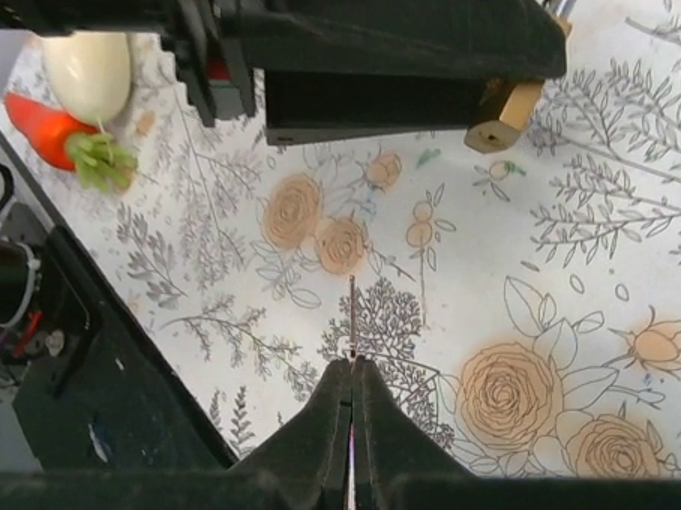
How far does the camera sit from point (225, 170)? 34.8 centimetres.
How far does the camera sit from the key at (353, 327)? 26.0 centimetres.
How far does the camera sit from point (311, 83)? 18.8 centimetres.
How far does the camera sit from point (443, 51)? 14.3 centimetres.
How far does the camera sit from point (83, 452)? 37.1 centimetres.
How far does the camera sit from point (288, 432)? 9.5 centimetres.
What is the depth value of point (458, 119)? 19.0 centimetres.
